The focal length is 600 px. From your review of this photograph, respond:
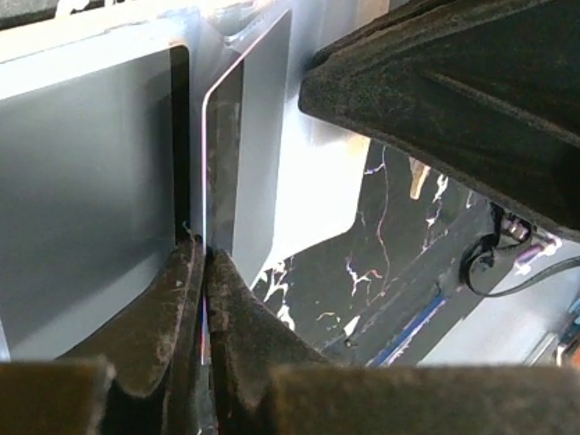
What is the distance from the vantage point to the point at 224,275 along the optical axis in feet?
0.377

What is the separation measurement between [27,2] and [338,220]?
15.4 centimetres

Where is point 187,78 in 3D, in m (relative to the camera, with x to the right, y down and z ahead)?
(-0.025, -0.033, 0.141)

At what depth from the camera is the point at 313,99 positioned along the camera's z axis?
0.160 meters

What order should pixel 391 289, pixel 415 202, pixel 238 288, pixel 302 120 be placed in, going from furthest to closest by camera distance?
pixel 391 289
pixel 415 202
pixel 302 120
pixel 238 288

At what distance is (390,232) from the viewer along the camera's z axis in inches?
11.29

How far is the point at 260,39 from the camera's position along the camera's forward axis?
0.473 ft

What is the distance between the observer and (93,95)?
0.405 ft

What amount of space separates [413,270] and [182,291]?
24.5cm

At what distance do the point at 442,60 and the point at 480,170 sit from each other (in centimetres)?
3.0

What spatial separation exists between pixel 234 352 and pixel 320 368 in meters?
0.048

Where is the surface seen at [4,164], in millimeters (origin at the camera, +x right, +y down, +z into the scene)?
(-57, -11, 115)

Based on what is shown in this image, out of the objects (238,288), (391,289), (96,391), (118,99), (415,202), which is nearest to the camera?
(96,391)

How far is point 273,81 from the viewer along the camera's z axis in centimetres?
15.7

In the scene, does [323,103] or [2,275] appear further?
[323,103]

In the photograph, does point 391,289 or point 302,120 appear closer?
point 302,120

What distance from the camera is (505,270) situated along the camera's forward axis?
17.58 inches

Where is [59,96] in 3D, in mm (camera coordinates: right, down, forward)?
(-47, -25, 117)

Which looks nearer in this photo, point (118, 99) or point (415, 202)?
point (118, 99)

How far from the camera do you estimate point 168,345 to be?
0.082m

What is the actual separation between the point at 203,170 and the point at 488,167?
70 millimetres

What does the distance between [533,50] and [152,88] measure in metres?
0.084

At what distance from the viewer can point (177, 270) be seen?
0.117m
